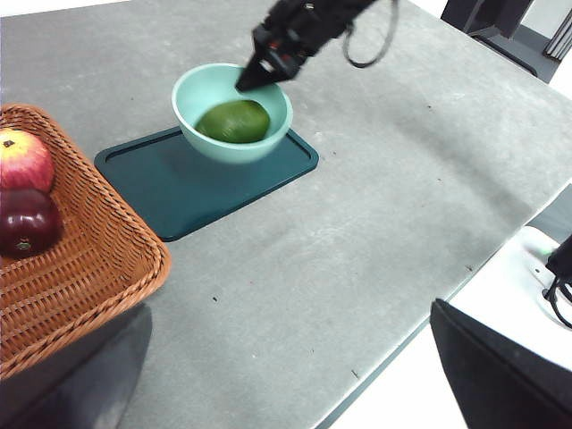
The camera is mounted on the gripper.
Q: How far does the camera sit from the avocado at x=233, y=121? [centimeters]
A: 50 centimeters
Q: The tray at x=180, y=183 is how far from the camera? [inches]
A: 20 inches
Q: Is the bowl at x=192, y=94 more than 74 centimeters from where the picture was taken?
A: no
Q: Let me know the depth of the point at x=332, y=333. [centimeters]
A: 42 centimeters
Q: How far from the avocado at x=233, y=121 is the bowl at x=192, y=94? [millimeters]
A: 58 millimeters
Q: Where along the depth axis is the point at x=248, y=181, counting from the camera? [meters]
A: 0.53 meters
